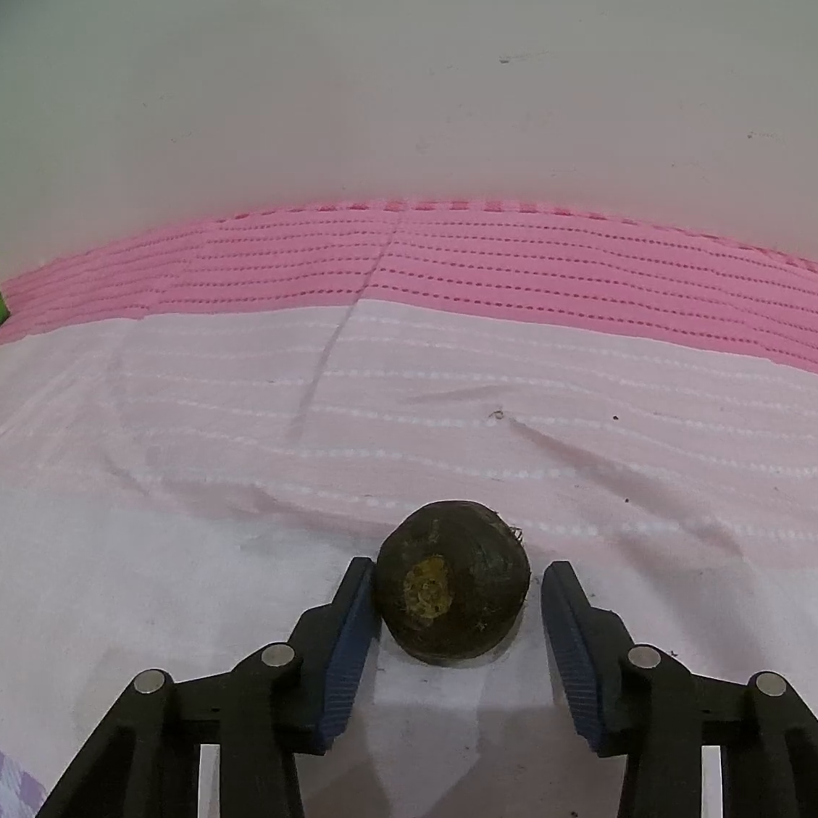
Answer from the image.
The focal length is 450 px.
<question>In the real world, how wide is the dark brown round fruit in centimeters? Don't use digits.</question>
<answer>Four centimetres</answer>
